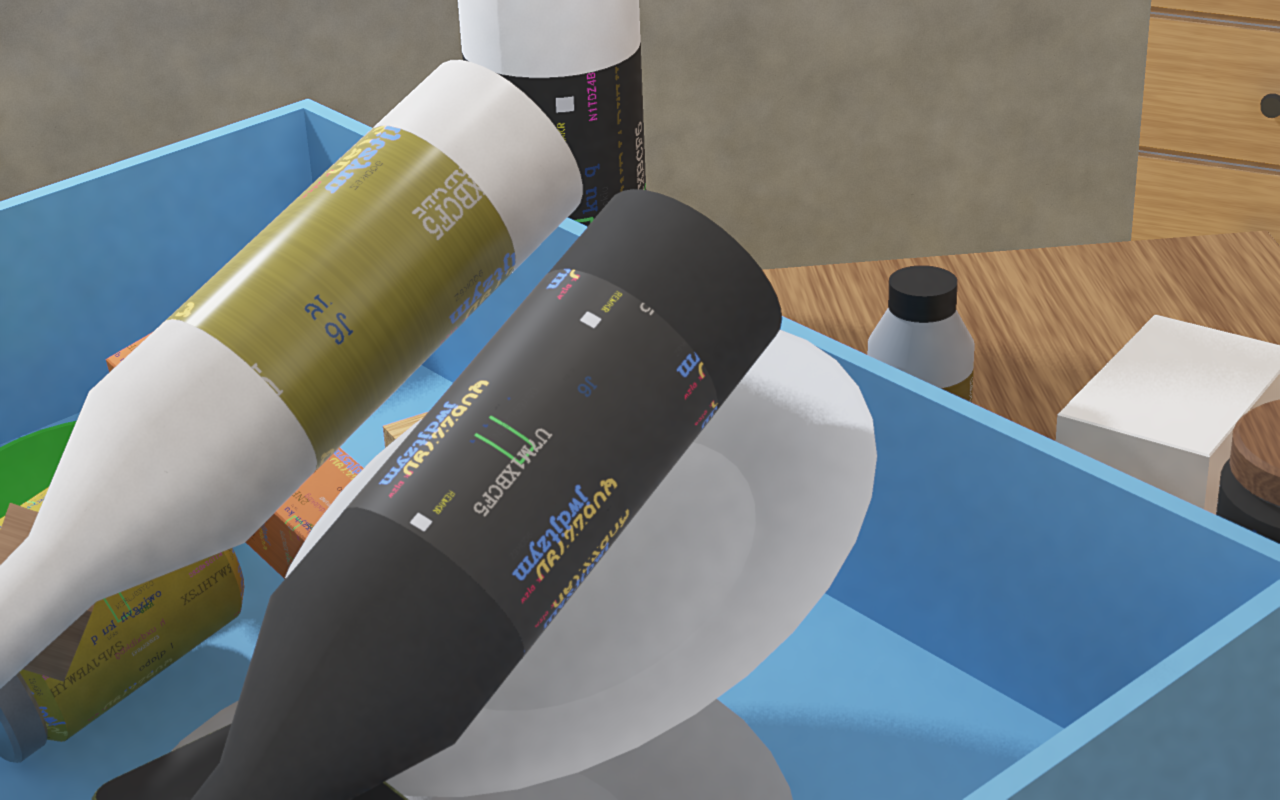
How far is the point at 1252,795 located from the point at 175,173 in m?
0.598

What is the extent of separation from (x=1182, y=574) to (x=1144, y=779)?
103 mm

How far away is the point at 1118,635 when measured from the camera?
80.2 cm

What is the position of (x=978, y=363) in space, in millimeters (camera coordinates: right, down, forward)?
(170, -18, 1100)

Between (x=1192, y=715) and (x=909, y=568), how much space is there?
7.82 inches

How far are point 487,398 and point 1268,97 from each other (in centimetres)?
188.9

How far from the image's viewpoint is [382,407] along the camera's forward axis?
1.077 m

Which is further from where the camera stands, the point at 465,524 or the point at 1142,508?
the point at 1142,508

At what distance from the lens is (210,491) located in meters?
0.744

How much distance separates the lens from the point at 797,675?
0.878 m

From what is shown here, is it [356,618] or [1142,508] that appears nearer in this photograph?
[356,618]

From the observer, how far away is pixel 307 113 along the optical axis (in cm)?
110.9

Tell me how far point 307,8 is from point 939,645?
26.89 inches

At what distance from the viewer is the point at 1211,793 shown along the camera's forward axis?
2.377 feet

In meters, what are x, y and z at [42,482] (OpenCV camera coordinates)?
(-0.274, 0.038, 1.001)

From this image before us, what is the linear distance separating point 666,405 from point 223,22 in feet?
2.429

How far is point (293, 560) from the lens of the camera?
2.855ft

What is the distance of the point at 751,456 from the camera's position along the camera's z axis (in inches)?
31.49

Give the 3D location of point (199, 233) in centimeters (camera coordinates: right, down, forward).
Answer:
(-22.0, -8.3, 109.4)

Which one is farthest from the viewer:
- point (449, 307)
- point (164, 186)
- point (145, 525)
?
point (164, 186)

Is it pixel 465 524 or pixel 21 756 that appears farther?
pixel 21 756

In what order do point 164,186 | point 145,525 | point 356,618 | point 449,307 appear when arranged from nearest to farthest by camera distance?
point 356,618 → point 145,525 → point 449,307 → point 164,186

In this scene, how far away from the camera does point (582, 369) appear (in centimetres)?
71.2
